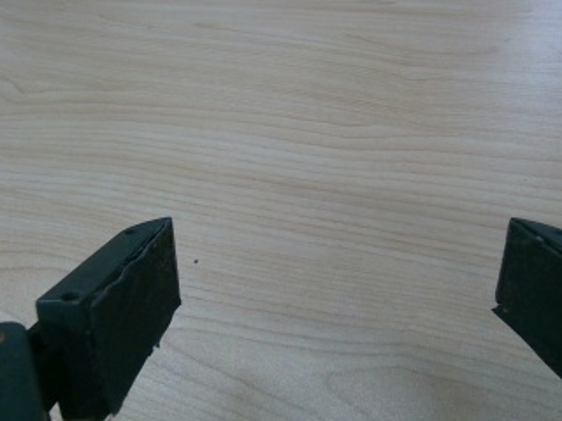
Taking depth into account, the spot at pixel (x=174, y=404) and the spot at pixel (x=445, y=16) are 28.7 cm apart.
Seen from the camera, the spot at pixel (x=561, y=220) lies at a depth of 14.4 cm.
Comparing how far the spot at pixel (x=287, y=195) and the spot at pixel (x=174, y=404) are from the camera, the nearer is the spot at pixel (x=174, y=404).
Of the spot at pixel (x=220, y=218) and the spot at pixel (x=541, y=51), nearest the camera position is the spot at pixel (x=220, y=218).
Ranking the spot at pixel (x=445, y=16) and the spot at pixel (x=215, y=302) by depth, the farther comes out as the spot at pixel (x=445, y=16).
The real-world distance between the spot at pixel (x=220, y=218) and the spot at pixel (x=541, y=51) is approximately 22.0 cm.
